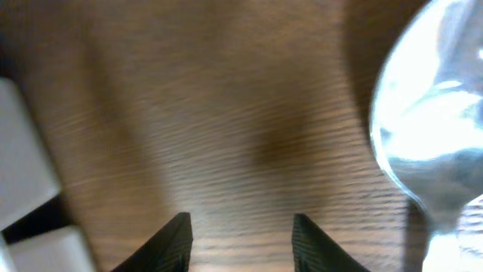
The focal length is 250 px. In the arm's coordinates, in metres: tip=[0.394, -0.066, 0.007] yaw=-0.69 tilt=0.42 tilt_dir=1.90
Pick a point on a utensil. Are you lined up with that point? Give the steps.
Utensil: pixel (426, 114)
Where the gripper would land: (252, 205)
Offset right in the image ≈ 0.059 m
Offset up in the image ≈ 0.045 m
Image right, in the arm's axes = (cos(yaw), sin(yaw)) = (cos(-0.69), sin(-0.69)) = (0.771, -0.637)
Image up, in the arm's axes = (-sin(yaw), cos(yaw)) = (0.637, 0.771)
Move = offset right × image right + offset up × image up = 0.059 × (0.771, -0.637) + 0.045 × (0.637, 0.771) = (0.074, -0.003) m
New position = tip + move = (0.394, -0.066) + (0.074, -0.003) = (0.468, -0.069) m
Length of the move = √(0.074² + (-0.003)²) = 0.074 m
Lined up (within 0.02 m)? 0.074 ≥ 0.02, so no
